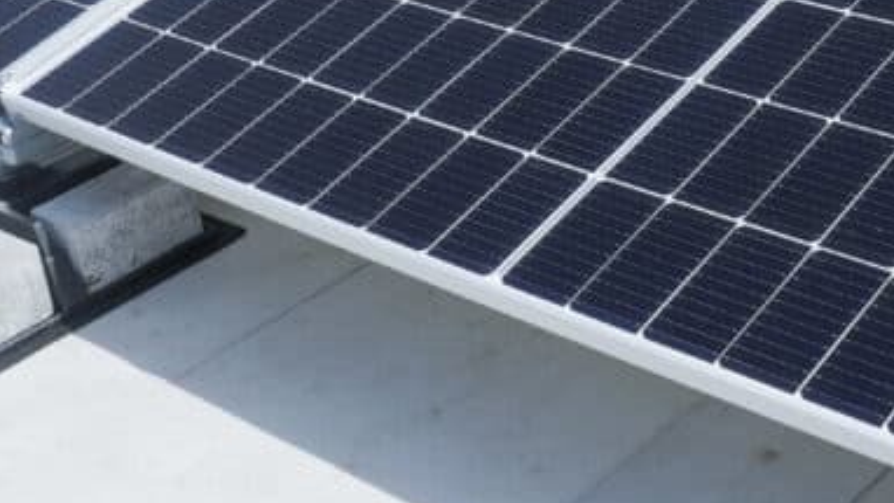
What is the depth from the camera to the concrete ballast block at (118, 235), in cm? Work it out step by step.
Edges: (54, 272), (198, 200)
Real span across the view ≈ 22.4 cm
Span in pixels = √((198 − 54)² + (272 − 200)²) = 161 px
Focal length ≈ 1660 px
Distance = focal length × real span / span in pixels = 1660 × 22.4 / 161 = 231.0 cm
